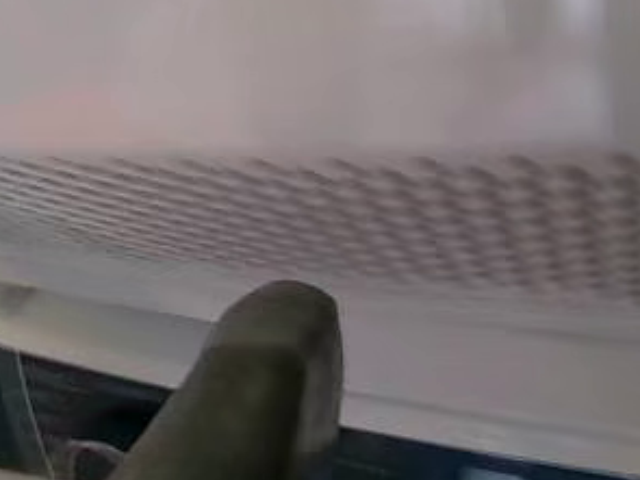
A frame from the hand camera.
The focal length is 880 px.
distance the surface at (267, 463) to the surface at (46, 196)	15.9 cm
more distant: the surface at (46, 196) or the surface at (267, 463)	The surface at (46, 196)
the surface at (129, 172) depth value	18.6 cm
the surface at (68, 250) distance from the surface at (552, 159)	14.1 cm
